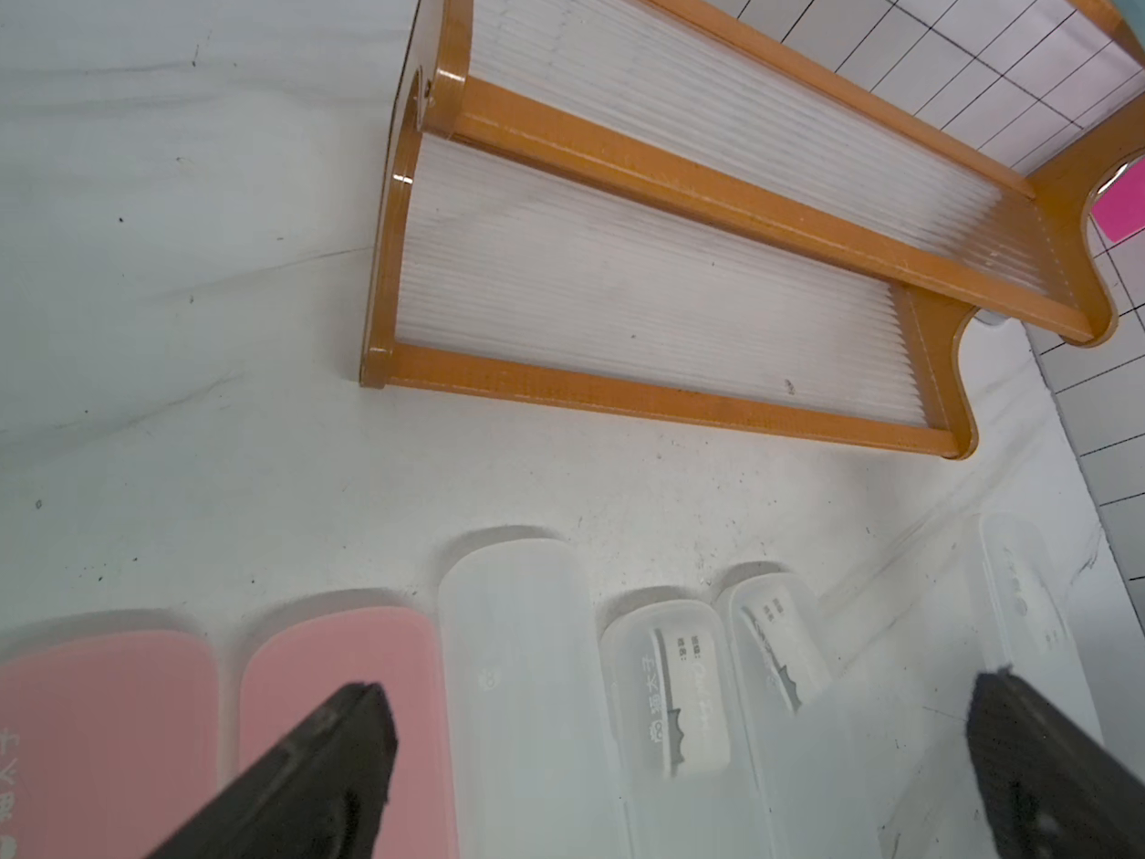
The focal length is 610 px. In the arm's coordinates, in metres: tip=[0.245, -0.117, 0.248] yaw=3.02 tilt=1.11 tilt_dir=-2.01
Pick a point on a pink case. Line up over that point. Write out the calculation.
Pink case: pixel (379, 643)
Spot straight below the gripper: (366, 735)
Error right in the image ≈ -0.004 m
Error up in the image ≈ 0.033 m
Image right, in the arm's axes = (cos(yaw), sin(yaw)) = (cos(3.02), sin(3.02)) = (-0.993, 0.121)
Image up, in the arm's axes = (-sin(yaw), cos(yaw)) = (-0.121, -0.993)
Move = error right × image right + error up × image up = -0.004 × (-0.993, 0.121) + 0.033 × (-0.121, -0.993) = (0.000, -0.033) m
Target = tip + move = (0.245, -0.117) + (0.000, -0.033) = (0.245, -0.150) m
Length of the move = √(0.000² + (-0.033)²) = 0.033 m
Already lined up (within 0.02 m)? 0.033 ≥ 0.02, so no
